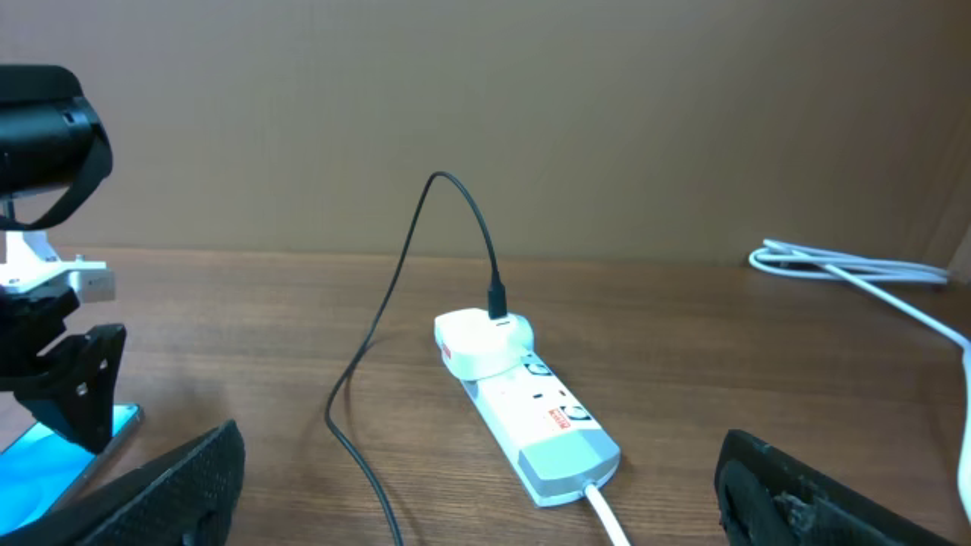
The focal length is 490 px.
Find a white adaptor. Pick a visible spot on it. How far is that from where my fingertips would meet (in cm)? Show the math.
Where the fingertips would meet: pixel (479, 452), depth: about 9.5 cm
White adaptor: pixel (557, 446), depth: about 31.5 cm
Forward = object depth - fingertip depth = 31.5 - 9.5 = 22.0 cm
Right of the fingertips: about 4.9 cm
Down from the fingertips: about 7.7 cm
Distance = sqrt(forward^2 + right^2 + down^2) = sqrt(22.0^2 + 4.9^2 + 7.7^2) = 23.8 cm
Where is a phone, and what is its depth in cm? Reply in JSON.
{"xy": [49, 467], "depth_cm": 32.1}
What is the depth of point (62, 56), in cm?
57.1
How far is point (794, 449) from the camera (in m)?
0.347
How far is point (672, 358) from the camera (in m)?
0.447
